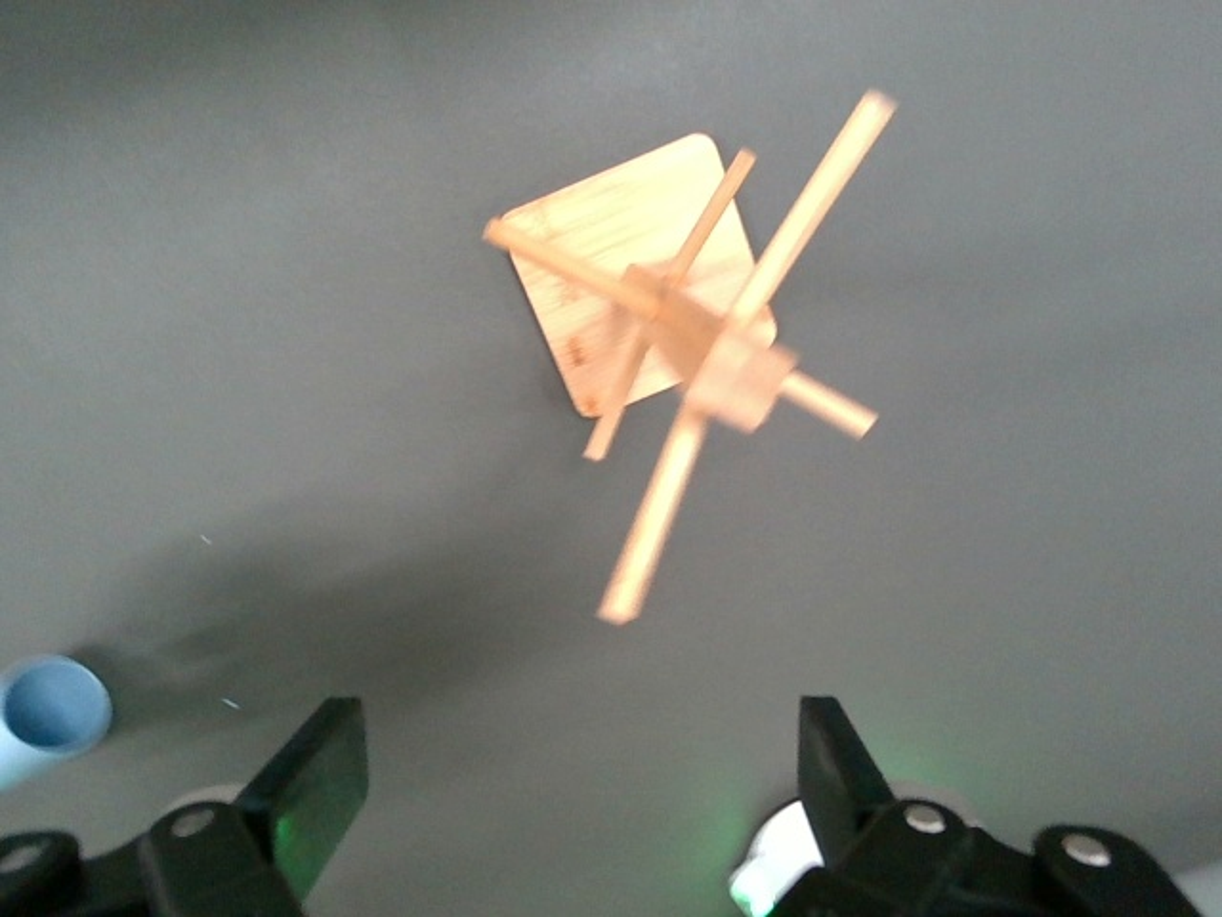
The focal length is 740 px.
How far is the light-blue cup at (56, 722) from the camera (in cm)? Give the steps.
Physical span: about 8.6 cm
Opposite edges: (56, 656), (56, 763)
Span in the image = 763 - 656 = 107 px
Distance from the camera = focal length * physical span / span in the image = 740 * 8.6 / 107 = 59.5 cm
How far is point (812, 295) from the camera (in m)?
0.562
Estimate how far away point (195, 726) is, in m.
0.634
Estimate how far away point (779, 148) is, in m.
0.528
